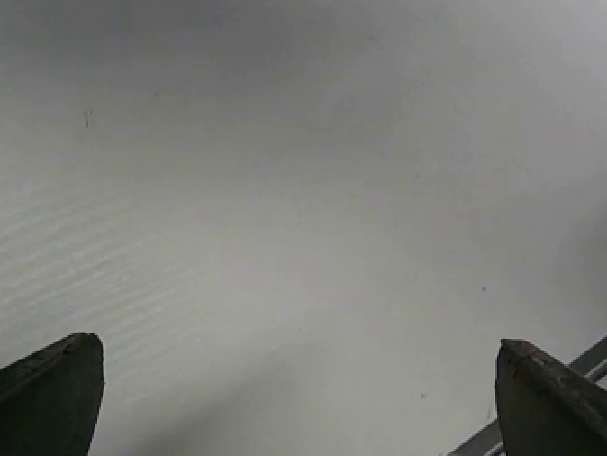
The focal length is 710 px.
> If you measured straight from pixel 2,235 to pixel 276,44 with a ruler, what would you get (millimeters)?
123 millimeters
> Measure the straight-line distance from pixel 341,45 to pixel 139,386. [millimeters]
156 millimeters
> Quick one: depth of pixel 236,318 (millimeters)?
275 millimeters
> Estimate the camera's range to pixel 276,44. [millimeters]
278 millimeters
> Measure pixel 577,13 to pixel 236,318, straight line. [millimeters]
239 millimeters
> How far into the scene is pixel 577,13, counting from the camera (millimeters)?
365 millimeters
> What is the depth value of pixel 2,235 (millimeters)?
230 millimeters
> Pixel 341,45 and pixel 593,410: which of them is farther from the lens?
pixel 341,45
